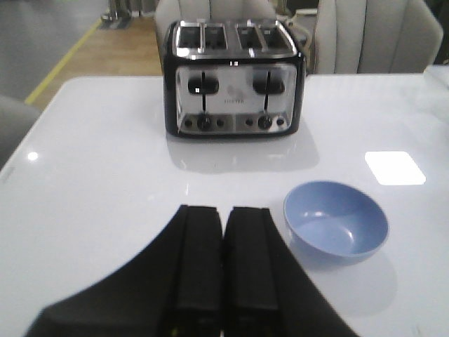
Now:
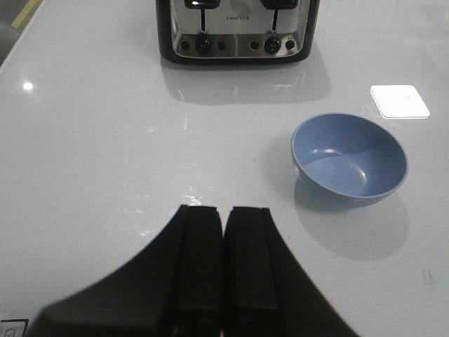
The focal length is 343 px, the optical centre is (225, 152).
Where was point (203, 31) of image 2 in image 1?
[204, 111]
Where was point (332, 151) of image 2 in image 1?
[321, 214]
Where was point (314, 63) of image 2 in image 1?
[303, 136]
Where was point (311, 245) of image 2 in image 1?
hidden
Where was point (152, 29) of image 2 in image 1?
[159, 109]
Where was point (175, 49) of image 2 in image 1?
[179, 126]
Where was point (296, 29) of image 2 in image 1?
[285, 110]
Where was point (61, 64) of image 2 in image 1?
[77, 140]
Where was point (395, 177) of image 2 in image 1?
[378, 238]
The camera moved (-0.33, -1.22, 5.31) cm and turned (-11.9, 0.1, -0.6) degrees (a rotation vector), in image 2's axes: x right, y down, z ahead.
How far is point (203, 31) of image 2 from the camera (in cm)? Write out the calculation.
In image 1: (204, 111)
Lens distortion: small
Without the rotation = (204, 111) rotated by (11.9, -0.1, 0.6) degrees = (203, 36)
Shift in y = 36 − 31 = 5 px, too small to triangulate
Estimated depth ≈ 56.6 cm
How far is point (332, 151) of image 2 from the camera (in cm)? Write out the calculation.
In image 1: (321, 214)
Lens distortion: small
Without the rotation = (321, 214) rotated by (11.9, -0.1, 0.6) degrees = (319, 143)
Shift in x = 319 − 332 = -13 px
Pixels from centre = 319 − 225 = 94 px
Depth = (focal length × move right − pixels from centre × move ahead) ÷ shift = (343 × (-0.33) − 94 × 5.31) ÷ (-13) = (-113.19 − 499.14) ÷ (-13) = -612.33 ÷ (-13) = 47.1 cm
